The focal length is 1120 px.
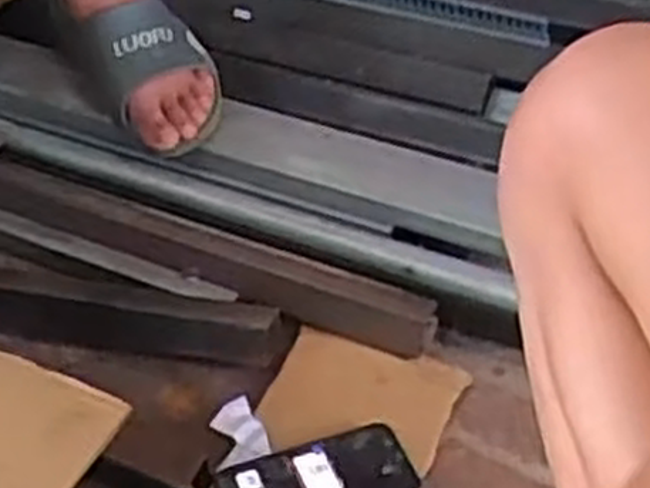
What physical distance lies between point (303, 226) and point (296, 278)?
5.0 cm

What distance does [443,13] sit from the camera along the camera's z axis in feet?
3.908

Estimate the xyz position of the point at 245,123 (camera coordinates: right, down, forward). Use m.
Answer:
(-0.075, -0.110, 1.025)

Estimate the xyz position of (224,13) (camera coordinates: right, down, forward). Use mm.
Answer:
(-111, -246, 1203)

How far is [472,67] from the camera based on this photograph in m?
1.119

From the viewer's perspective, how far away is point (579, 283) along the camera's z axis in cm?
56.2

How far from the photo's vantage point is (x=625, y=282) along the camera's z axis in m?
0.548

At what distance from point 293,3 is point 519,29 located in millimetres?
239

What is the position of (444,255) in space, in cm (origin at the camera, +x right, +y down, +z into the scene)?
(9.7, 1.0, 94.5)

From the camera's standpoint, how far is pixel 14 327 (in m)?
0.938

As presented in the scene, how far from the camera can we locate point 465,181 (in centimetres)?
99.5

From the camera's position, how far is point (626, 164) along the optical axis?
55.8 cm

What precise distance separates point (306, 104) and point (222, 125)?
0.358 ft

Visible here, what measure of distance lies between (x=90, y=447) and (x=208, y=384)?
231 mm

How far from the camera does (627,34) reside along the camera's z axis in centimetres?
57.6

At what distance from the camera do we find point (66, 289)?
95.0 cm

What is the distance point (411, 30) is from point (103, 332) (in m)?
0.470
